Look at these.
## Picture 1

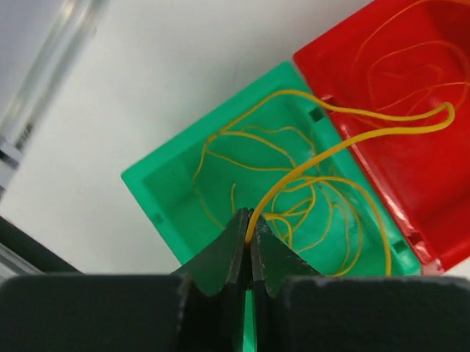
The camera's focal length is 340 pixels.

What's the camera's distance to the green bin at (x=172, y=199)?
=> 9.2 inches
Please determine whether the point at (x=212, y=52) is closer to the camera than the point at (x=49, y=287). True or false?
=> false
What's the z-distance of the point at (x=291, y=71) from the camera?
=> 7.6 inches
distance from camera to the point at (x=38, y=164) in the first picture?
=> 11.9 inches
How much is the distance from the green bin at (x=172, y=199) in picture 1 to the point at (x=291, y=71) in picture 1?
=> 4.6 inches
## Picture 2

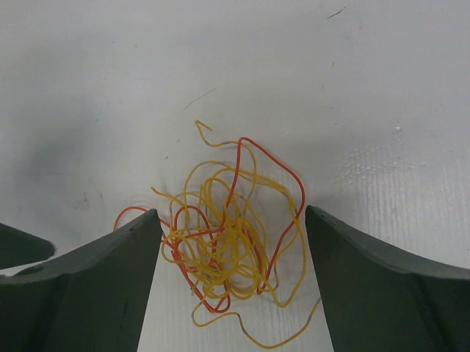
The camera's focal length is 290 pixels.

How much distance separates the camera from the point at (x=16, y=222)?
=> 10.5 inches
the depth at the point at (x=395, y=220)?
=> 7.1 inches
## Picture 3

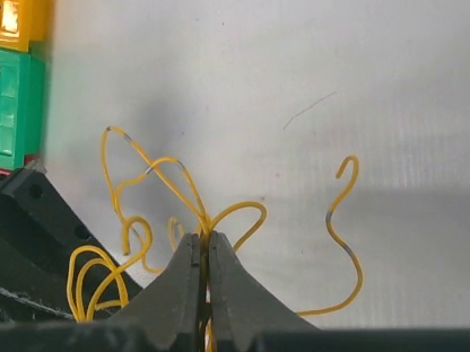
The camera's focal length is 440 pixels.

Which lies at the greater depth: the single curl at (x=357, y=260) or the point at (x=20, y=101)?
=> the point at (x=20, y=101)
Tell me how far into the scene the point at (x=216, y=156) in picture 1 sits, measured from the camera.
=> 10.8 inches
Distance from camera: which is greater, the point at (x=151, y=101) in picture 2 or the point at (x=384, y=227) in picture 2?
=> the point at (x=151, y=101) in picture 2
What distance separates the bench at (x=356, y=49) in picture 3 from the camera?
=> 7.5 inches
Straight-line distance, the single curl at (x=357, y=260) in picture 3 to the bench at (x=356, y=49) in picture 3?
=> 3.6 inches
